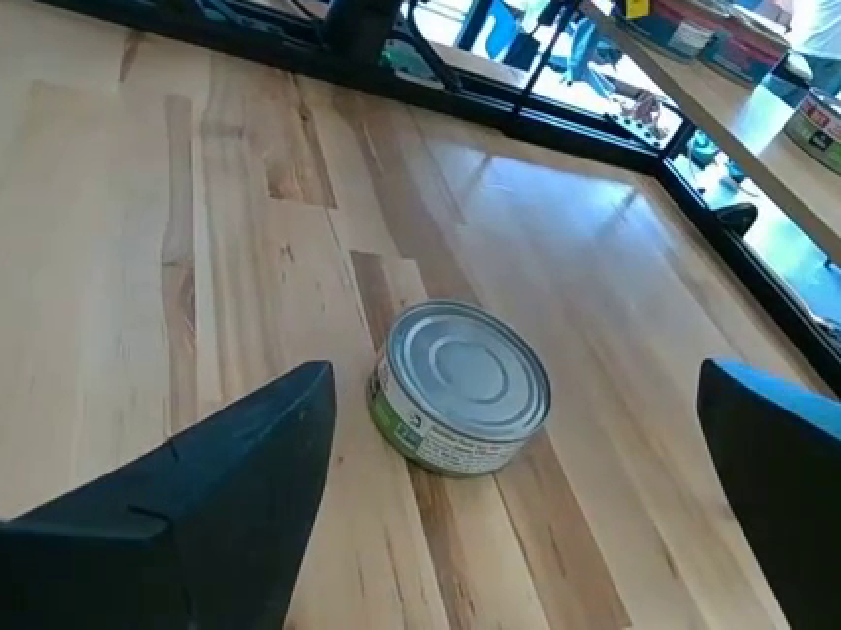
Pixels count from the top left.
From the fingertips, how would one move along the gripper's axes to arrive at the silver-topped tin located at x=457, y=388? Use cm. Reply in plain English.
1.5 cm left, 9.5 cm down and 15.9 cm forward, relative to the hand.
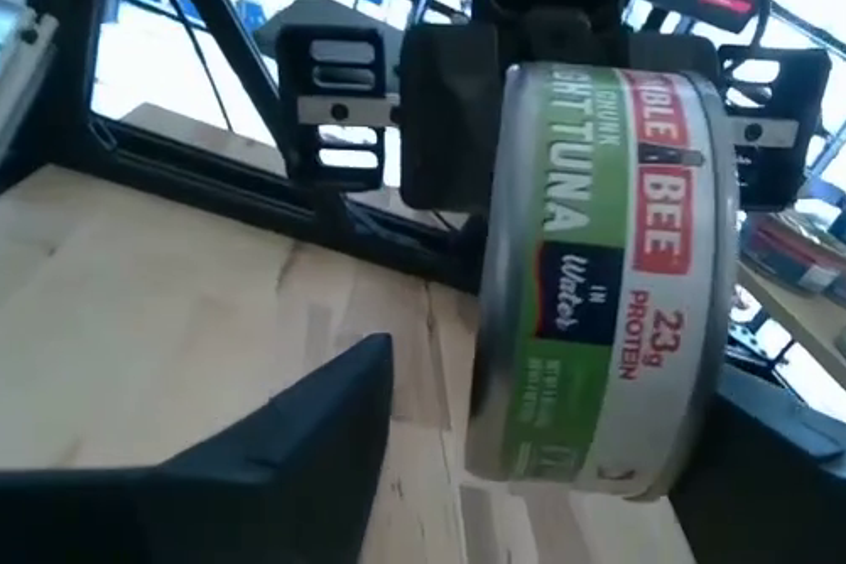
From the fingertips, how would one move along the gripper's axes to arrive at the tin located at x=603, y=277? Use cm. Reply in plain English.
0.7 cm right, 2.8 cm up and 2.8 cm back, relative to the hand.
